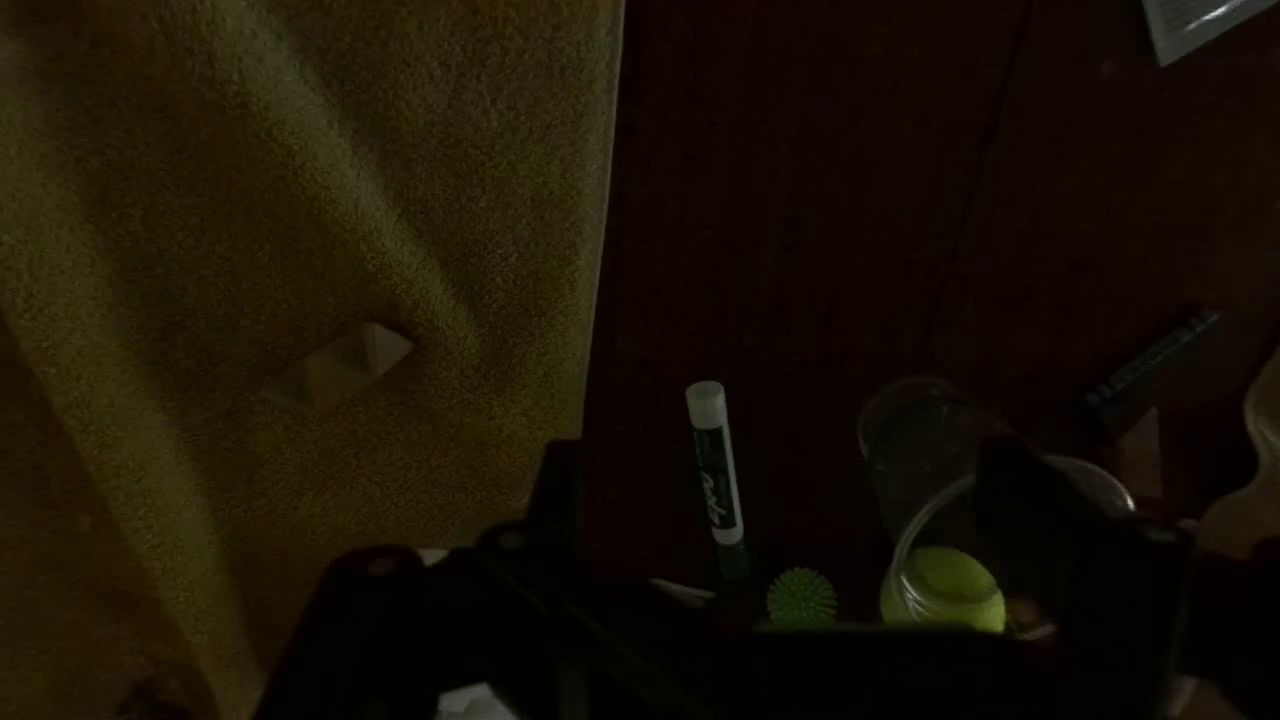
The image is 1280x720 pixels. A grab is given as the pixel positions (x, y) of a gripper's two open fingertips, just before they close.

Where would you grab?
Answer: [[312, 302], [393, 399]]

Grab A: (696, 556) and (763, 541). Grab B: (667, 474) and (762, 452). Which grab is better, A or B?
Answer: B

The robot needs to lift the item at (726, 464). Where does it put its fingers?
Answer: [[684, 489], [754, 476]]

